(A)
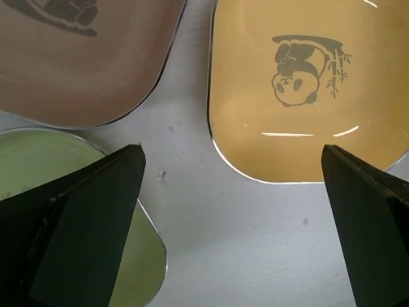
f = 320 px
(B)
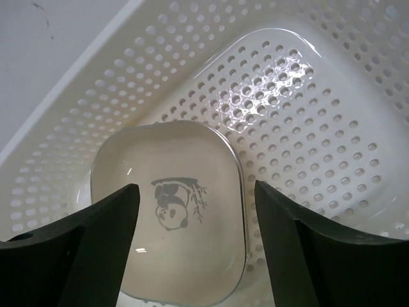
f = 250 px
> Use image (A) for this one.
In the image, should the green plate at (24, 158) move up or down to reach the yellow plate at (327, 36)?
up
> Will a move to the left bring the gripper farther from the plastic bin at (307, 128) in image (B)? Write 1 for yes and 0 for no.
1
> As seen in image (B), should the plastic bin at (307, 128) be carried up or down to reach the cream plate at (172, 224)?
down
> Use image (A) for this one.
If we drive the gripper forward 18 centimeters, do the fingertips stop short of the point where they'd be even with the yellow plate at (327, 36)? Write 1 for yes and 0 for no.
0
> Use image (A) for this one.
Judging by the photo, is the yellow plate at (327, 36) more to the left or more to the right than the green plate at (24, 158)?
right
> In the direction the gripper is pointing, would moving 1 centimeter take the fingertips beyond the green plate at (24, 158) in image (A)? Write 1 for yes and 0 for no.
0
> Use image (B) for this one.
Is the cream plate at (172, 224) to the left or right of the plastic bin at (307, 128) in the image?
left
